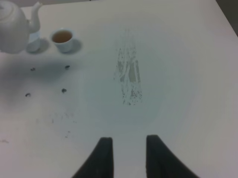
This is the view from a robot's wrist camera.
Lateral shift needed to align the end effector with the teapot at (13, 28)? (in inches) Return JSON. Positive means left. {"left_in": 7.0}
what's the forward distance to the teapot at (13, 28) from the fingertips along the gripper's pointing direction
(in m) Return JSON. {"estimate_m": 0.289}
